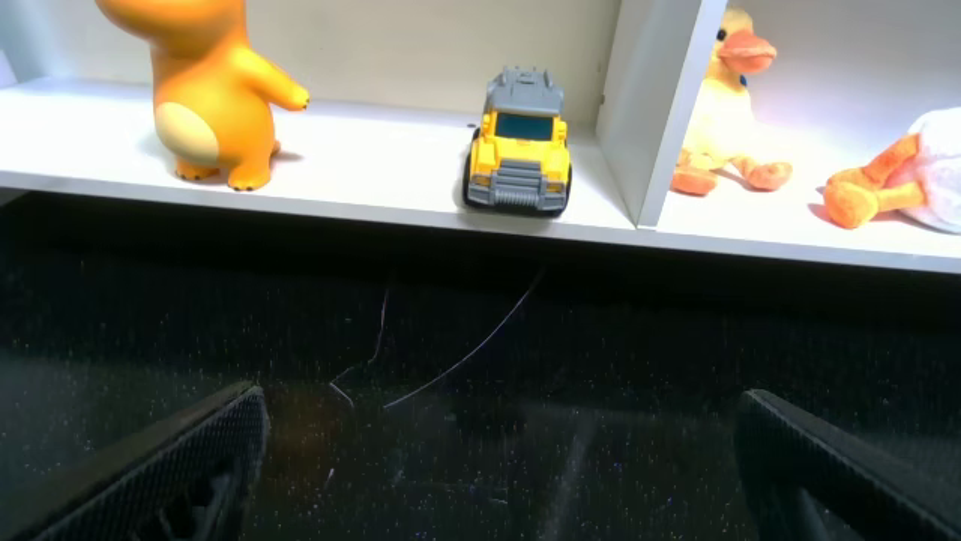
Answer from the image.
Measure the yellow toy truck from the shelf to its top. 6.6 cm
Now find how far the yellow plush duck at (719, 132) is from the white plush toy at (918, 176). 11.9 cm
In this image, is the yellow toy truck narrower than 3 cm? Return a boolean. false
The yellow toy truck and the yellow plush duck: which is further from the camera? the yellow plush duck
